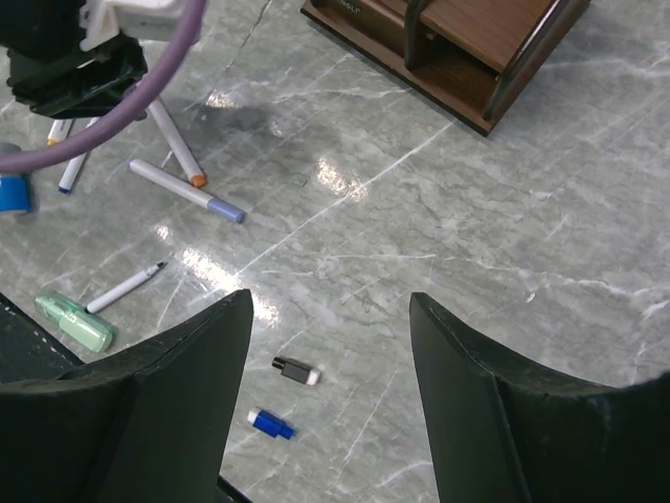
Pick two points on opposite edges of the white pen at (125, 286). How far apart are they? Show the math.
Physical size ≈ 8.7 cm
Opposite edges: (86, 311), (165, 262)
Size in pixels = sqrt((165 - 86)^2 + (311 - 262)^2) = 93 px
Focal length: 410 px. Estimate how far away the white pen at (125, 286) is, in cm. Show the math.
Distance from the camera = focal length * physical size / size in pixels = 410 * 8.7 / 93 = 38.4 cm
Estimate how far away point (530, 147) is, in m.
0.341
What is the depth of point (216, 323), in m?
0.110
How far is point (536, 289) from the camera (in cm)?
33.3
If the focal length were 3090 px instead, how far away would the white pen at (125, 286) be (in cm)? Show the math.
Distance from the camera = focal length * physical size / size in pixels = 3090 * 8.7 / 93 = 289.1 cm
